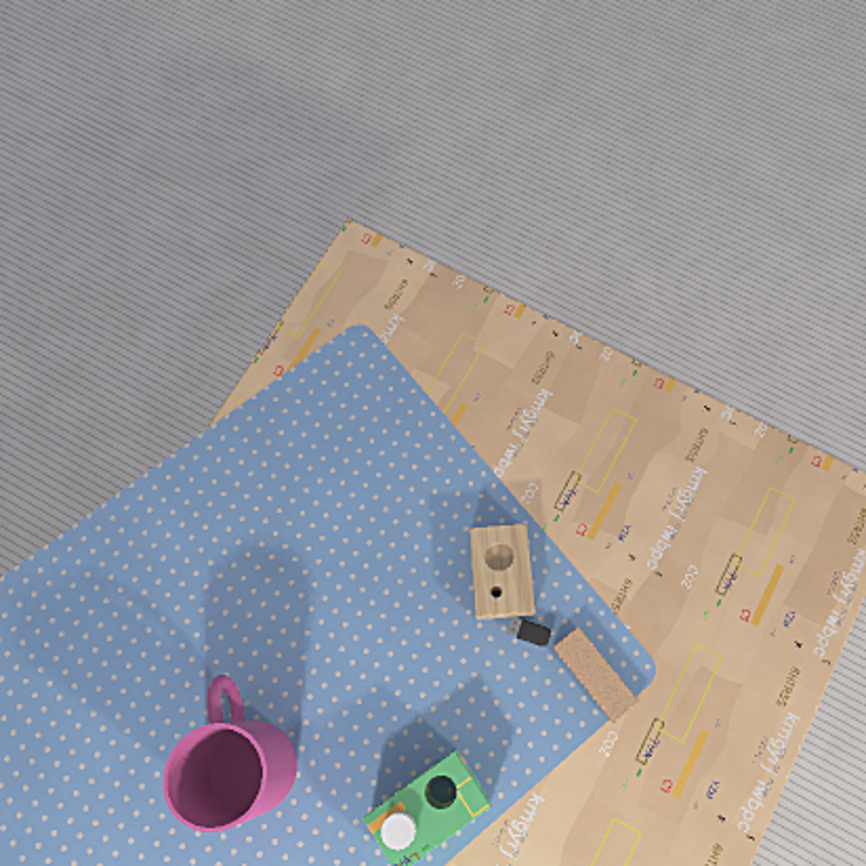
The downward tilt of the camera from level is 70°.
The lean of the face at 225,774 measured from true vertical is 90°.
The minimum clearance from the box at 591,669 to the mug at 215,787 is 8.9 inches.
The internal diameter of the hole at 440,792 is 1.0 inches.
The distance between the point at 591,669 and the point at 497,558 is 4.7 inches.
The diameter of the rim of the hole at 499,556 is 1.0 inches.
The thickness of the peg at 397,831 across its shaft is 1.0 inches.
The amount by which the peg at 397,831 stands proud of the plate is 0.5 inches.
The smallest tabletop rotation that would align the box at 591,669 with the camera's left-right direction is 53°.
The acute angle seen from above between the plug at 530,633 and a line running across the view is 20°.
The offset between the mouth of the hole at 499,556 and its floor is 0.3 inches.
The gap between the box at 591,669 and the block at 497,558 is 1.2 inches.
